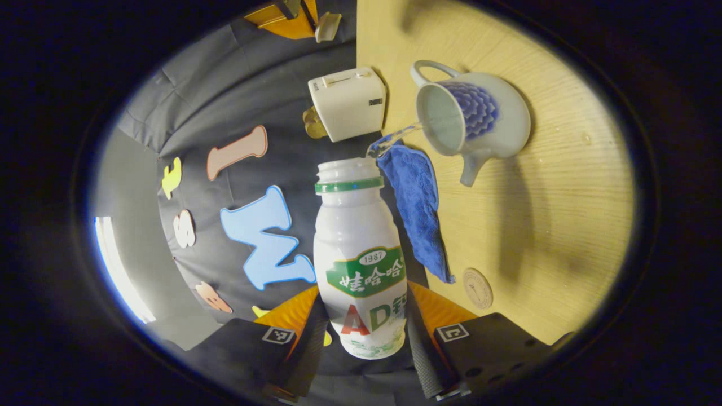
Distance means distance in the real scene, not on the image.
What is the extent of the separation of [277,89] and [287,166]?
419mm

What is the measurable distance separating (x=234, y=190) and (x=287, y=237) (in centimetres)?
30.5

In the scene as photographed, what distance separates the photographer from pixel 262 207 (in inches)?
21.92

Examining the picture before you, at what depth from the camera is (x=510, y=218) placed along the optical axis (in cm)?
16.2

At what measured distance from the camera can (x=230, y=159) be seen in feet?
1.828

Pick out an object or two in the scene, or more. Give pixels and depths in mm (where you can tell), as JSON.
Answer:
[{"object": "coaster", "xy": [478, 288], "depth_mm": 262}, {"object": "water bottle", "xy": [357, 265]}, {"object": "teapot", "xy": [471, 122]}, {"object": "blue cloth", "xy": [417, 213], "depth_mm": 415}, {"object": "toaster", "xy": [347, 104], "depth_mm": 352}, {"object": "wooden table", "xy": [563, 213]}]

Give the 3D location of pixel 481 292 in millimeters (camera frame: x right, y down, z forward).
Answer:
(224, 184, 248)

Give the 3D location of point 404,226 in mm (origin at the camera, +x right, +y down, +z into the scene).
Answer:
(121, 67, 516)

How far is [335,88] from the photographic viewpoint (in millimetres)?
320

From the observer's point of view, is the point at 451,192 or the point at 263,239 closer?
the point at 451,192

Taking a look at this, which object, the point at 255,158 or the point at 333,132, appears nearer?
the point at 333,132

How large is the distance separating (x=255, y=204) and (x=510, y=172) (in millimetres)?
683

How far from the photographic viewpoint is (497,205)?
0.182 meters

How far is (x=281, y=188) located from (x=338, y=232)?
549 millimetres

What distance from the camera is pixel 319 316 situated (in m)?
0.090

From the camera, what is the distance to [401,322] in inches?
4.06

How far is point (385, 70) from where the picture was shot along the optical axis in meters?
0.302

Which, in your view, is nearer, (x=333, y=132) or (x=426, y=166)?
(x=426, y=166)
